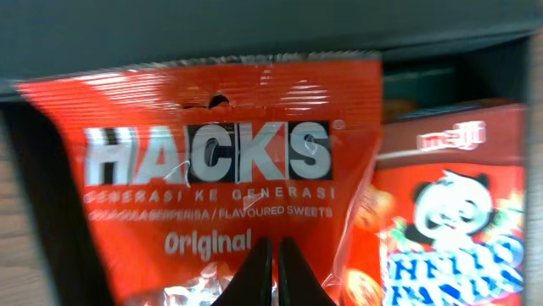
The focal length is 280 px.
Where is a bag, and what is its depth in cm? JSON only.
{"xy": [223, 145], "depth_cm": 9.2}
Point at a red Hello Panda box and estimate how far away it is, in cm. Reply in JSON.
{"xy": [439, 217], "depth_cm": 10.5}
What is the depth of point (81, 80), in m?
0.089
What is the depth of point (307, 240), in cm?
9.2
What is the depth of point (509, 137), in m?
0.102
